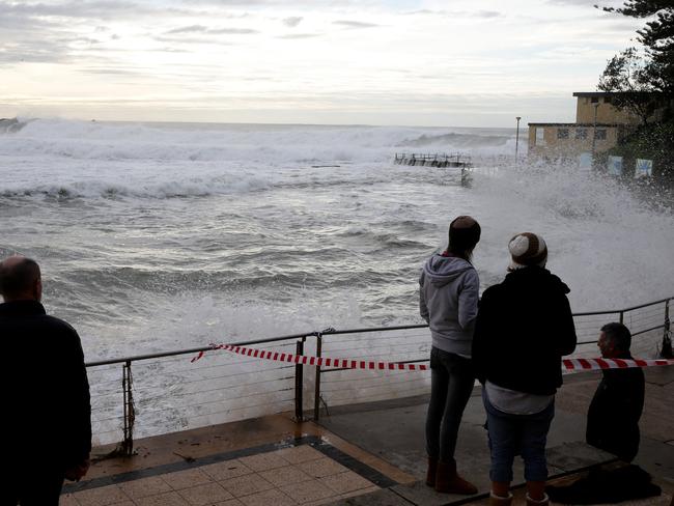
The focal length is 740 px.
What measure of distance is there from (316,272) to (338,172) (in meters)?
43.5

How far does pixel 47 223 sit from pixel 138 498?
80.9ft

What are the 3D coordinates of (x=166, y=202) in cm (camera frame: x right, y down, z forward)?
(-851, -251, 3712)

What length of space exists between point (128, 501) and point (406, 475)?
1.89 meters

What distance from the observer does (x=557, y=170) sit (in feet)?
129

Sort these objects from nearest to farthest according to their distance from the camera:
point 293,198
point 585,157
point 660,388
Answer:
point 660,388, point 293,198, point 585,157

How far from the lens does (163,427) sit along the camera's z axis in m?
7.70

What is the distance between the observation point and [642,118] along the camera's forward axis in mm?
50875

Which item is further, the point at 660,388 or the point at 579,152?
the point at 579,152

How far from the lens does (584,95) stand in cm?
5931

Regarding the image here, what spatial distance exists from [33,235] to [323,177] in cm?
3324

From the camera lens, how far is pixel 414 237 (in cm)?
2677

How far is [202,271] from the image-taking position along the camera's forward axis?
63.1 ft

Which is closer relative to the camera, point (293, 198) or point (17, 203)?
point (17, 203)

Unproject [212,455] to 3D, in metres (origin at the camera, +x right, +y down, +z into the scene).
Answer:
(-0.94, 1.52, 5.59)

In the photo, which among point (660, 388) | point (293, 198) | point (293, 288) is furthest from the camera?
point (293, 198)

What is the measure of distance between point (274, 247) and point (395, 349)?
42.2 feet

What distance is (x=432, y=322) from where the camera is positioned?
4566mm

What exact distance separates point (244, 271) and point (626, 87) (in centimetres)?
3907

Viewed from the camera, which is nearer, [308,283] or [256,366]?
[256,366]

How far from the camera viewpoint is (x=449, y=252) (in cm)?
442

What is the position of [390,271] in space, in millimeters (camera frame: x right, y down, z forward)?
(1445, 491, 20141)

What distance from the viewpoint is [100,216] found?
30.6 metres
